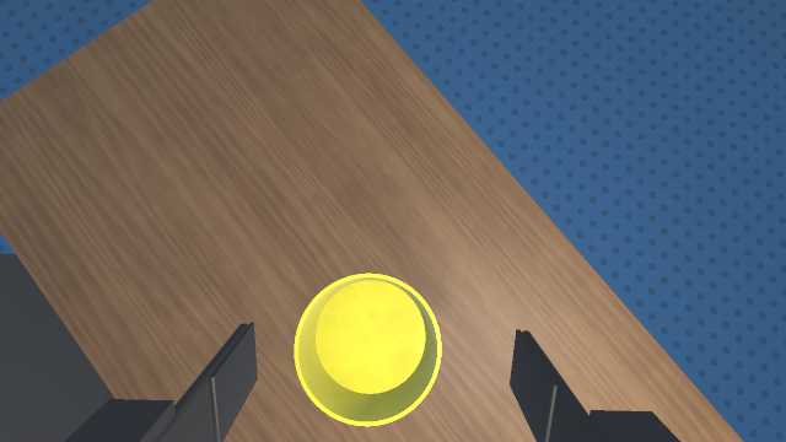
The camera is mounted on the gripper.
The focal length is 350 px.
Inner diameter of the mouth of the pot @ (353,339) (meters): 0.14 m
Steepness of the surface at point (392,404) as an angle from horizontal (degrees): 86 degrees
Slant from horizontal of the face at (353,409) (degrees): 86 degrees
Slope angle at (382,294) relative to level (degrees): 0 degrees
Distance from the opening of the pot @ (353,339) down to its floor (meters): 0.06 m
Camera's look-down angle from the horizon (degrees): 82 degrees
